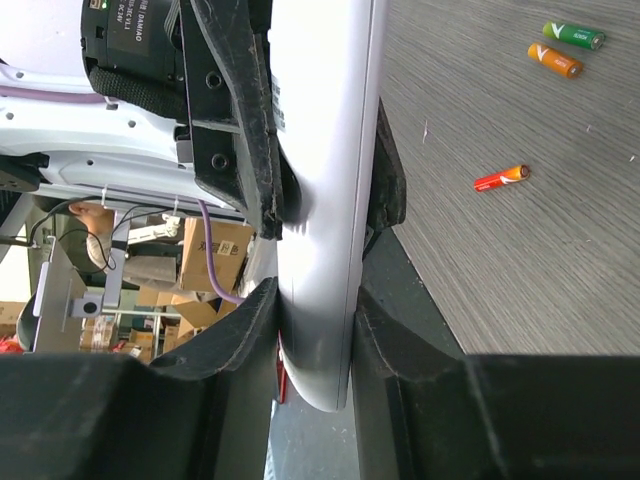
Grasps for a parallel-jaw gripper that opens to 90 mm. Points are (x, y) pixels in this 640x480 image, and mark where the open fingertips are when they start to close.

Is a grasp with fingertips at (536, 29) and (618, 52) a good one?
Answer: Yes

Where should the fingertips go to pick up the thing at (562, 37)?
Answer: [[534, 31], [627, 43]]

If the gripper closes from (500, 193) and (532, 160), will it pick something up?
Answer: No

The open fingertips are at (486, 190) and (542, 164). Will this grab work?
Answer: No

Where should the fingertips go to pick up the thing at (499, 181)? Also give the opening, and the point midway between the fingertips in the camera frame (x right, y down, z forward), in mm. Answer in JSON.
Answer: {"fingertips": [[511, 210], [513, 146]], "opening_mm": 47, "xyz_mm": [137, -44, 279]}

